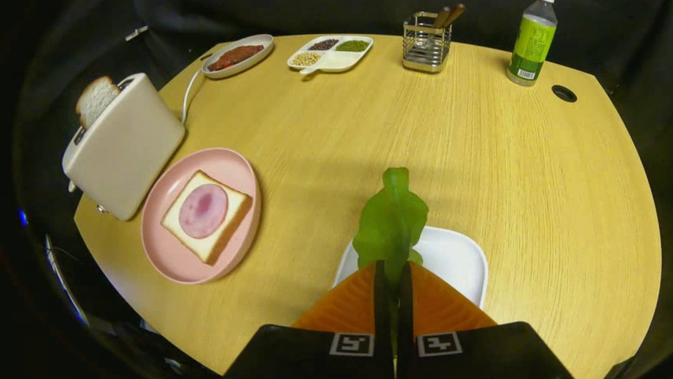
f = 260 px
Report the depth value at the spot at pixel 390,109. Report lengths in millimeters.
The depth is 355 millimeters.
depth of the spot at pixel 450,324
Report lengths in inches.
It's about 3 inches away.
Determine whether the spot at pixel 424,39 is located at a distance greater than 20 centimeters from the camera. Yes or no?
yes
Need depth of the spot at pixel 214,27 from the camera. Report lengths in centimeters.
It's about 66 centimeters away.
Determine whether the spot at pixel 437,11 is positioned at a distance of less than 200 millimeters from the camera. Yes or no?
no
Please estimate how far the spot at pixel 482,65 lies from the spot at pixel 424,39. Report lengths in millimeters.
Around 148 millimeters, point to point.
